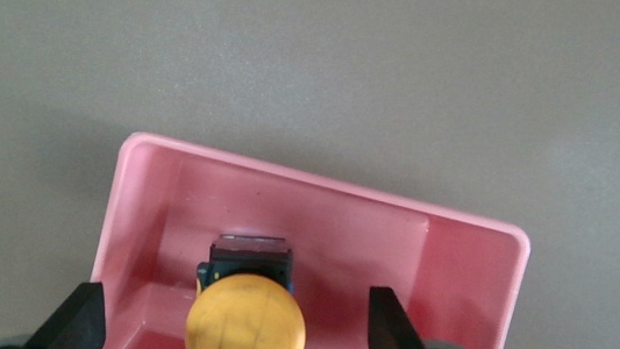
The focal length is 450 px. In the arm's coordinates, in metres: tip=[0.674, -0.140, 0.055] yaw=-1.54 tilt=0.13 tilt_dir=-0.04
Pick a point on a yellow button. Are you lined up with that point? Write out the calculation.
Yellow button: pixel (246, 329)
Spot straight below the gripper: (240, 297)
Gap right in the image ≈ 0.003 m
Gap up in the image ≈ -0.001 m
Image right, in the arm's axes = (cos(yaw), sin(yaw)) = (cos(-1.54), sin(-1.54)) = (0.031, -1.000)
Image up, in the arm's axes = (-sin(yaw), cos(yaw)) = (1.000, 0.031)
Move = gap right × image right + gap up × image up = 0.003 × (0.031, -1.000) + (-0.001) × (1.000, 0.031) = (-0.001, -0.003) m
Target = tip + move = (0.674, -0.140) + (-0.001, -0.003) = (0.673, -0.143) m
Length of the move = √((-0.001)² + (-0.003)²) = 0.003 m
Lined up (within 0.02 m)? 0.003 < 0.02, so yes
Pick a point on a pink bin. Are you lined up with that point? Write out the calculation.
Pink bin: pixel (451, 264)
Spot straight below the gripper: (240, 297)
Gap right in the image ≈ 0.090 m
Gap up in the image ≈ 0.002 m
Image right, in the arm's axes = (cos(yaw), sin(yaw)) = (cos(-1.54), sin(-1.54)) = (0.031, -1.000)
Image up, in the arm's axes = (-sin(yaw), cos(yaw)) = (1.000, 0.031)
Move = gap right × image right + gap up × image up = 0.090 × (0.031, -1.000) + 0.002 × (1.000, 0.031) = (0.005, -0.090) m
Target = tip + move = (0.674, -0.140) + (0.005, -0.090) = (0.679, -0.230) m
Length of the move = √(0.005² + (-0.090)²) = 0.090 m
Lined up (within 0.02 m)? 0.090 ≥ 0.02, so no
